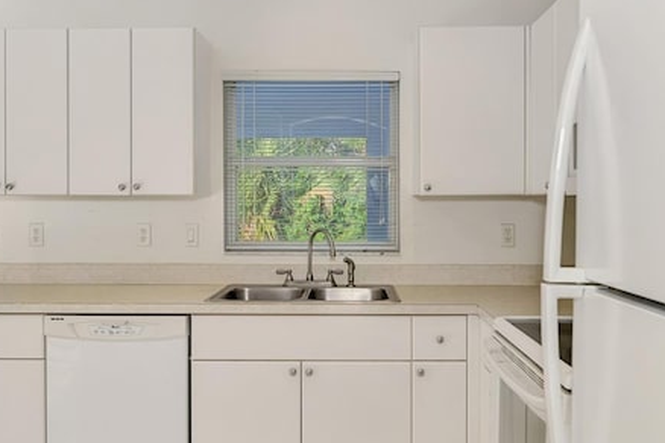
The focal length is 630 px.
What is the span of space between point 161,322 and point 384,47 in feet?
5.52

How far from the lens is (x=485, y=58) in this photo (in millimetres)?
2788

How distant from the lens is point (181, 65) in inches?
112

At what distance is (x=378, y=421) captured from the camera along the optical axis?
2.56m

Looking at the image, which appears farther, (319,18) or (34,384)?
(319,18)

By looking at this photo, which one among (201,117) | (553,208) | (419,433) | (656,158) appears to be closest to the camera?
(656,158)

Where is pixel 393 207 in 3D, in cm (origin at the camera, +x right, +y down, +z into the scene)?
(31, -7, 320)

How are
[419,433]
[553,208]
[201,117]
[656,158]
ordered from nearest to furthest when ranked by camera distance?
[656,158], [553,208], [419,433], [201,117]

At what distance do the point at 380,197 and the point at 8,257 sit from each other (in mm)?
1891

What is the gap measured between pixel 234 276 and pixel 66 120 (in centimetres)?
106

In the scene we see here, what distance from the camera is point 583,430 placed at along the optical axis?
3.19 feet

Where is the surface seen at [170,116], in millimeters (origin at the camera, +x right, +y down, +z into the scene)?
(-728, -477, 2858)

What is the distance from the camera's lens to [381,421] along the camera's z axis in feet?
8.41

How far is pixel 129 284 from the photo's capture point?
3137 millimetres

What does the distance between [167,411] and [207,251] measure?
34.1 inches

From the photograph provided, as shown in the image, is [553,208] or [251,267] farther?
[251,267]

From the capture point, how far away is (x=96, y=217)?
3.18 m

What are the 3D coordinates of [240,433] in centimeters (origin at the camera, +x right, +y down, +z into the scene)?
(-37, 85, 257)

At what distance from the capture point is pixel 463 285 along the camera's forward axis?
3094 mm

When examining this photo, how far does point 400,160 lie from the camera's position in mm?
3169

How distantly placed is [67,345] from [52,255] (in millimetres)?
755

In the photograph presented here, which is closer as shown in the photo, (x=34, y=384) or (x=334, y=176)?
(x=34, y=384)

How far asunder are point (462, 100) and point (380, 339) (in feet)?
3.65
